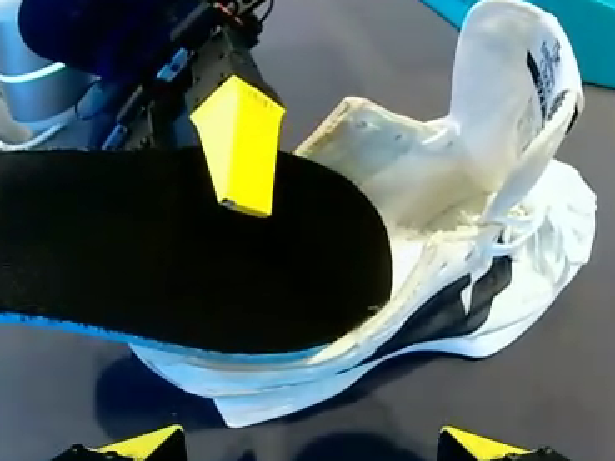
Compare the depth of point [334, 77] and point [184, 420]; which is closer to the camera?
Point [184, 420].
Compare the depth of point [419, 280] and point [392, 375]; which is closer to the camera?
Point [419, 280].
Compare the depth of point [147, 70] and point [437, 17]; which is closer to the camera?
Point [147, 70].
